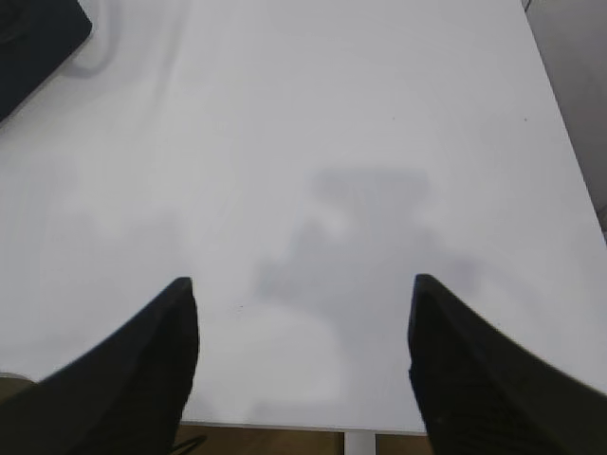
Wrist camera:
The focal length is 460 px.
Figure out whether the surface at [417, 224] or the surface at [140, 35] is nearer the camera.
The surface at [417, 224]
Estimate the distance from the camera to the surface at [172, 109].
About 0.446m
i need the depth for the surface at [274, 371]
About 0.324m
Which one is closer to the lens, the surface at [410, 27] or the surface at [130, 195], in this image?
The surface at [130, 195]
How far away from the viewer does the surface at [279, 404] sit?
About 0.313m
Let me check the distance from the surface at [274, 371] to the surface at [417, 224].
About 0.163m
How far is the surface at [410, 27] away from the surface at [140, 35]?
About 0.291m
